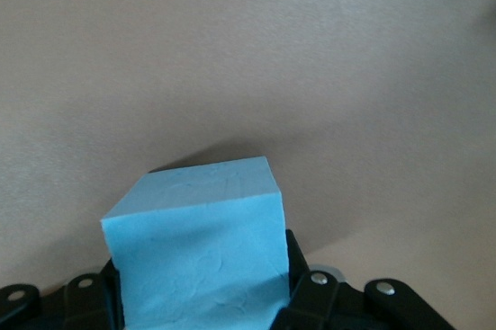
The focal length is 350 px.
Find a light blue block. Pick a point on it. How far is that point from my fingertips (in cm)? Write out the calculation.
Where the fingertips would meet: pixel (211, 244), depth ≈ 16.4 cm
Light blue block: pixel (194, 237), depth ≈ 11.6 cm
Ahead = object depth - fingertip depth = 11.6 - 16.4 = -4.8 cm
Right of the fingertips ≈ -0.2 cm
Down from the fingertips ≈ -2.0 cm
Total distance = √(ahead² + right² + down²) = √((-4.8)² + (-0.2)² + (-2.0)²) = 5.2 cm
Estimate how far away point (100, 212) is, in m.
0.178
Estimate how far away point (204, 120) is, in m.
0.173
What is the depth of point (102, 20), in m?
0.169
